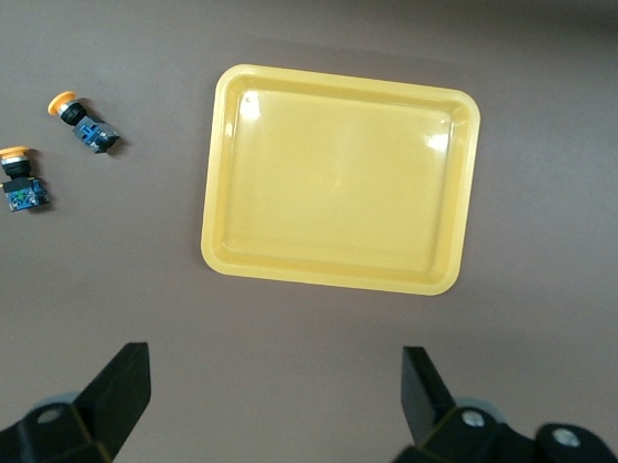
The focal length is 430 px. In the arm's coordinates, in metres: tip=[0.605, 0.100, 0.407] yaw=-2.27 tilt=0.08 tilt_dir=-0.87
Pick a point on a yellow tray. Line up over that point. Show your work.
Yellow tray: at (338, 181)
Spot straight below the gripper: (293, 231)
Offset right in the picture: about 0.062 m
Offset up in the picture: about 0.066 m
Picture right, in the arm's axes = (cos(yaw), sin(yaw)) = (cos(-2.27), sin(-2.27)) = (-0.644, -0.765)
Picture up, in the arm's axes = (-sin(yaw), cos(yaw)) = (0.765, -0.644)
Move = offset right * picture right + offset up * picture up = 0.062 * (-0.644, -0.765) + 0.066 * (0.765, -0.644) = (0.011, -0.090) m
Target = tip + move = (0.605, 0.100) + (0.011, -0.090) = (0.616, 0.010) m
Length of the move = sqrt(0.011^2 + (-0.090)^2) = 0.091 m
Already lined up (within 0.02 m)? 0.091 >= 0.02, so no
